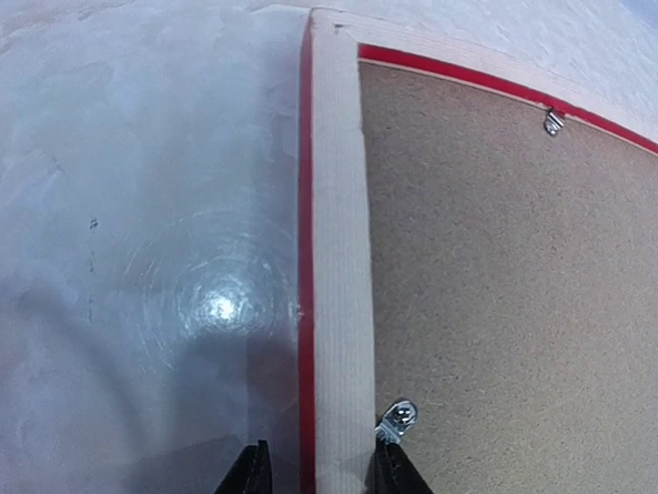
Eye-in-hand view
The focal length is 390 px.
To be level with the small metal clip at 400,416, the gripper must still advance 1.4 centimetres.
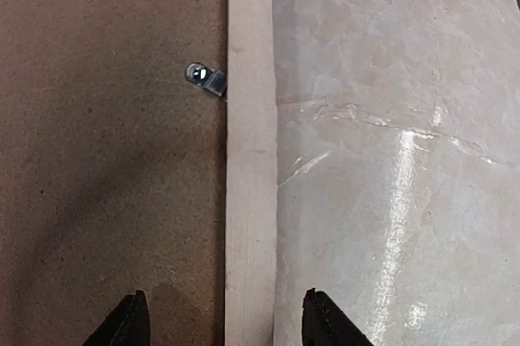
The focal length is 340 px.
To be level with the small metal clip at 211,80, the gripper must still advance 9.8 centimetres.
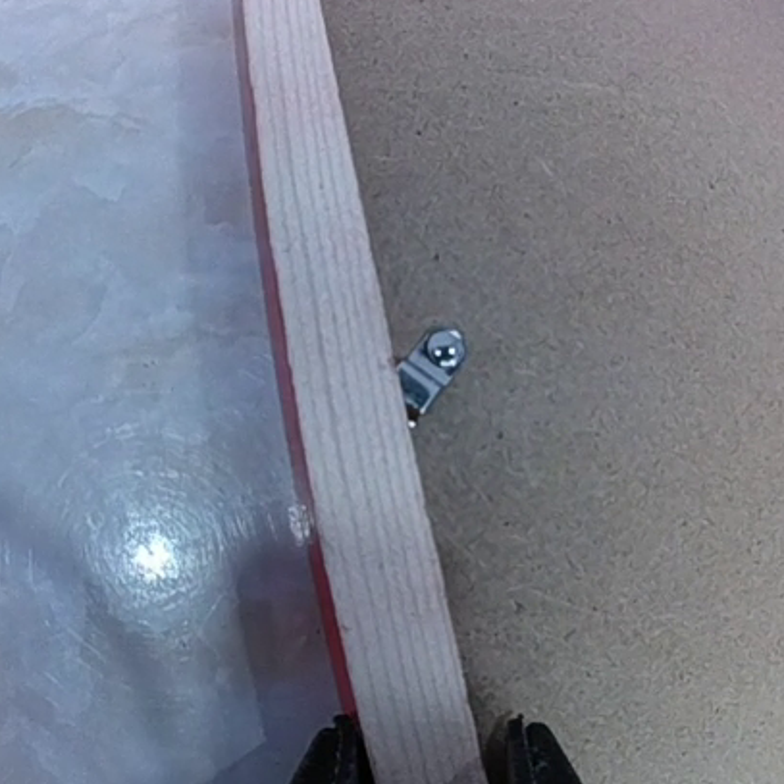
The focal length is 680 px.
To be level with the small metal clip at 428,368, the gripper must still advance 5.0 centimetres.
